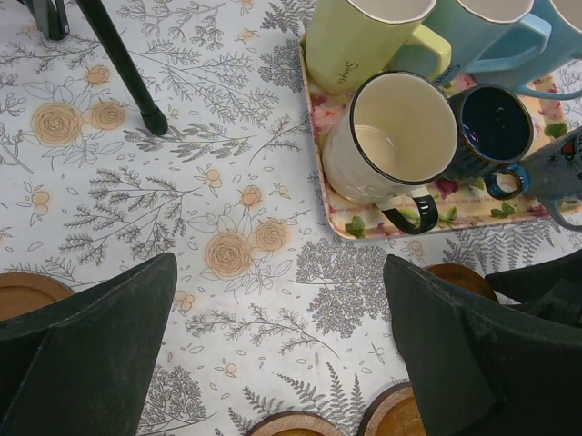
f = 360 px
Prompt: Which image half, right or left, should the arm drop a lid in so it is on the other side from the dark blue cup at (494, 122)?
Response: left

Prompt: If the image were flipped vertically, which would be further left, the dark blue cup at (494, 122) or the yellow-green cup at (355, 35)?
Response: the yellow-green cup

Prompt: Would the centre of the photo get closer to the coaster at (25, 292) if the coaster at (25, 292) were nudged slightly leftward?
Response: no

